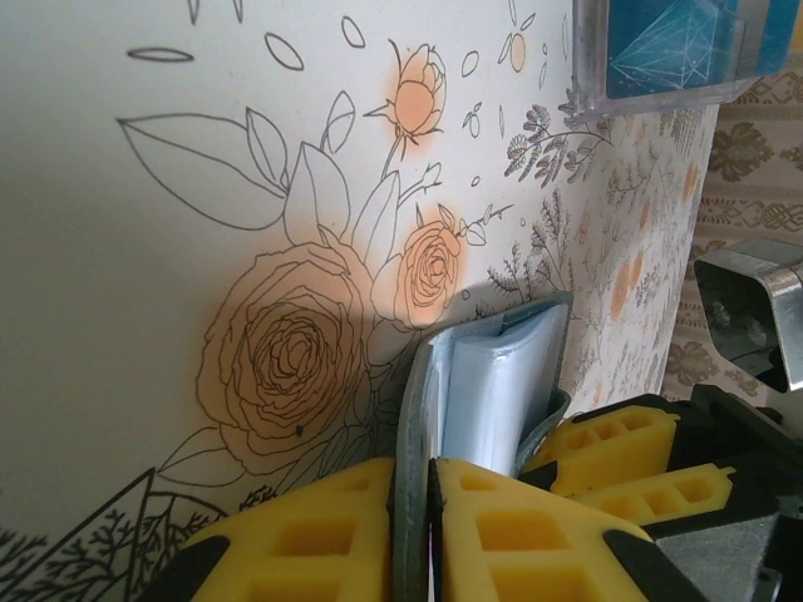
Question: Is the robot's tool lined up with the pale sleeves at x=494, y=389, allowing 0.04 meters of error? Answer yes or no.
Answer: Yes

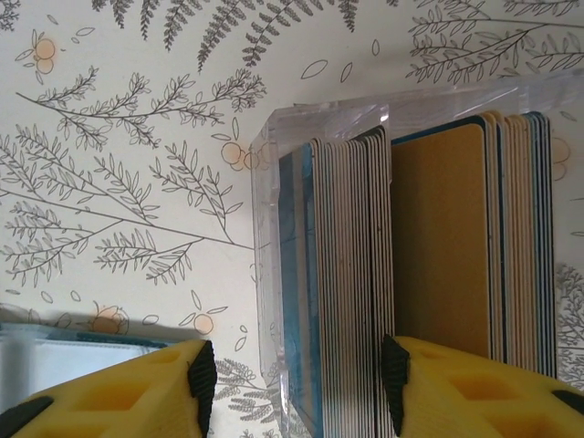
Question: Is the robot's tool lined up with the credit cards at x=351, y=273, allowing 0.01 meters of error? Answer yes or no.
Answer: No

